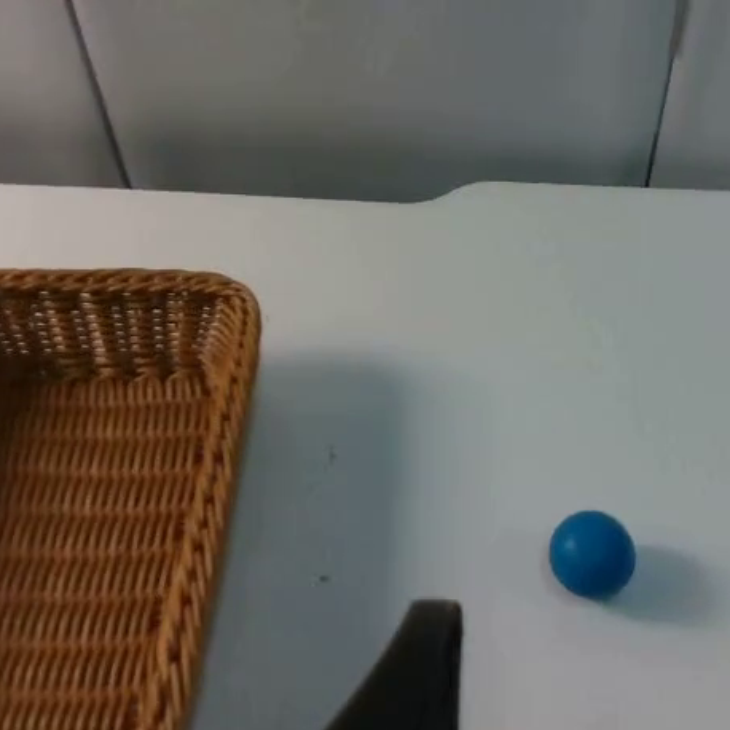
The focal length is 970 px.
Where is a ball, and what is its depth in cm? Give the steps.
Location: (592, 552)
Edges: (592, 510), (592, 600)
Size in the image = 600 - 510 = 90 px
True size: about 4.3 cm
Depth = focal length * true size / size in the image = 970 * 4.3 / 90 = 46.3 cm
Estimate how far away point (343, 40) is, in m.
0.68
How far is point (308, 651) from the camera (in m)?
0.47
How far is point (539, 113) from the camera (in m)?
0.72
